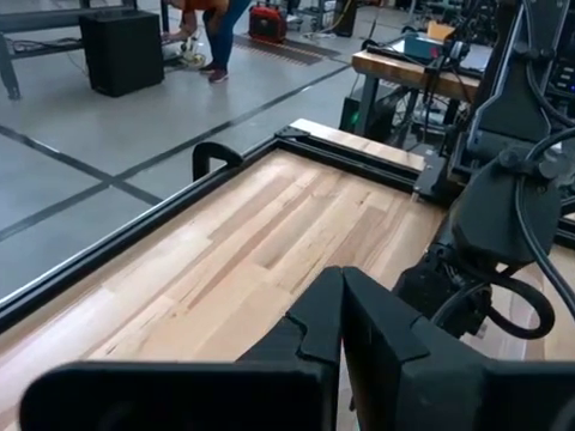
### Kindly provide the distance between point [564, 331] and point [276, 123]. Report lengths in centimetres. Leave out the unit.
291.1

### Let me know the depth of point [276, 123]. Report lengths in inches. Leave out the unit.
126.7

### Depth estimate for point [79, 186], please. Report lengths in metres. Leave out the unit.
2.263

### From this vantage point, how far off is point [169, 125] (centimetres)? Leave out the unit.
302.0

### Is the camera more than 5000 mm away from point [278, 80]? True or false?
False

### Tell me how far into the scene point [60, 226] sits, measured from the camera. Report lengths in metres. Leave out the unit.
1.968

